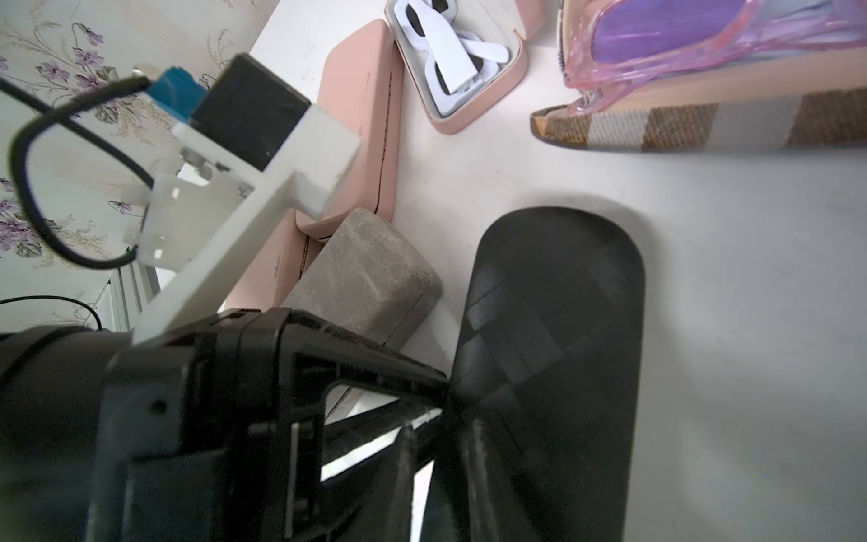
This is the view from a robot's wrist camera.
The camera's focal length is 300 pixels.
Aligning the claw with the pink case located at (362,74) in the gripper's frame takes 50 millimetres to the left and 107 millimetres up.
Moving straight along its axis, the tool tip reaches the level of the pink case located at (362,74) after 179 millimetres.
